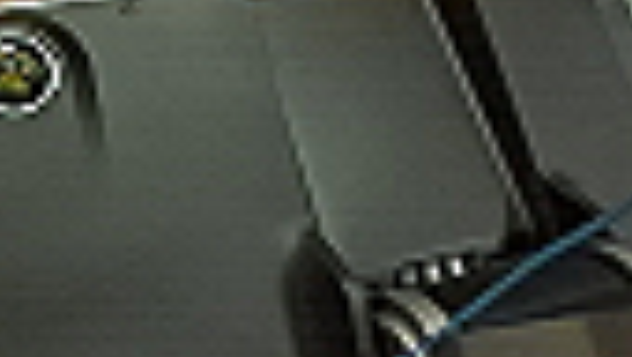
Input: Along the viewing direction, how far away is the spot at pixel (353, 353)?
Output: About 0.400 m from the camera.
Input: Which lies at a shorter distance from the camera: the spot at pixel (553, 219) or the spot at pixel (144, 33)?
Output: Going with the spot at pixel (144, 33).
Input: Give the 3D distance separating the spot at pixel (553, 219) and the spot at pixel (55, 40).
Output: I'd say 0.383 m.
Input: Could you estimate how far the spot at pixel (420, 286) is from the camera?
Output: Roughly 0.403 m from the viewpoint.
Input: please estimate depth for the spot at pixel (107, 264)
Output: Depth: 0.409 m.
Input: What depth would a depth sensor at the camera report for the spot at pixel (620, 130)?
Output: It's about 0.572 m away.
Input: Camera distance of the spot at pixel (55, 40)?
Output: Maybe 0.427 m.
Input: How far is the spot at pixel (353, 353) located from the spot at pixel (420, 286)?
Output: It's about 0.055 m.
